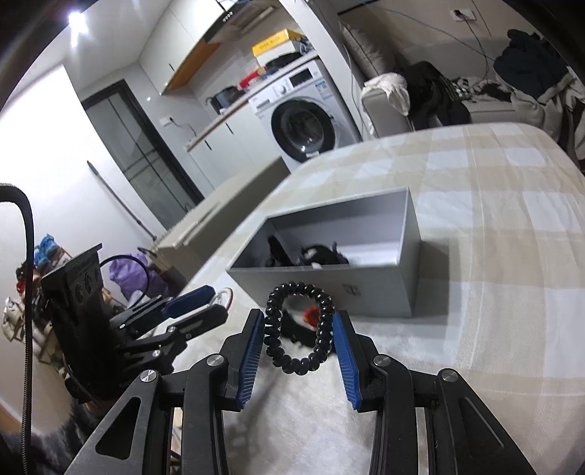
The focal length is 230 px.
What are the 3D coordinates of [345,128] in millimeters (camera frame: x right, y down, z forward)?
(303, -650, 1232)

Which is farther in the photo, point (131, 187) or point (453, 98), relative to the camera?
point (131, 187)

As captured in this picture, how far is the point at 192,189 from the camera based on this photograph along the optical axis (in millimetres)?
2292

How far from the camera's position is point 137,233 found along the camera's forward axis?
4.312 ft

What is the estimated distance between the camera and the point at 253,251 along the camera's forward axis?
0.272 meters

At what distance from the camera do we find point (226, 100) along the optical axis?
162.9cm

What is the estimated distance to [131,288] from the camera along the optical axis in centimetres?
105.5

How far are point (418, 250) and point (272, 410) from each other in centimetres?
19.1

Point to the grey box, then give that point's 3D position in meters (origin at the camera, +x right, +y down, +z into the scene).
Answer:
(368, 291), at (0.055, 0.038, 0.157)

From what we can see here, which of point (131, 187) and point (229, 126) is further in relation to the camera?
point (229, 126)

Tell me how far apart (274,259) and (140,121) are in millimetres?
2540

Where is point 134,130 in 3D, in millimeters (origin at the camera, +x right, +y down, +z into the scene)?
(-1624, -1136, 1777)

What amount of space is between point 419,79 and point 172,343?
1339mm

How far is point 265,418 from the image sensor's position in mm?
145

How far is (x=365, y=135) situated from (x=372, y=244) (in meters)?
1.225

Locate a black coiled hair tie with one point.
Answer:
(297, 327)

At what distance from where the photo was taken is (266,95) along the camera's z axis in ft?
4.266

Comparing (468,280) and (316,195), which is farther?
(316,195)

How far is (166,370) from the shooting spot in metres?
0.120
